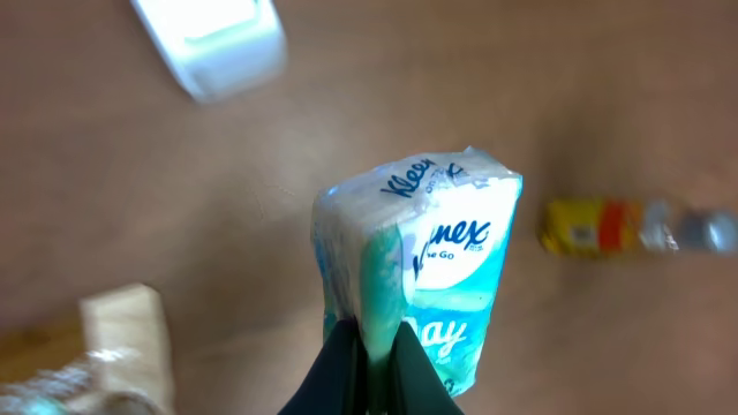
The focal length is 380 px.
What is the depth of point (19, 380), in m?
0.259
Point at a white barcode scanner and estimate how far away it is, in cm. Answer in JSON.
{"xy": [219, 36], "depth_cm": 27.6}
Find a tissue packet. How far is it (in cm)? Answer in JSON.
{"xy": [413, 220], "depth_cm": 7.8}
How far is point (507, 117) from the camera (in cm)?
41.1
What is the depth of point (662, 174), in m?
0.468
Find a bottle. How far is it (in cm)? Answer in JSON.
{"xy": [593, 228], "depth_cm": 35.4}
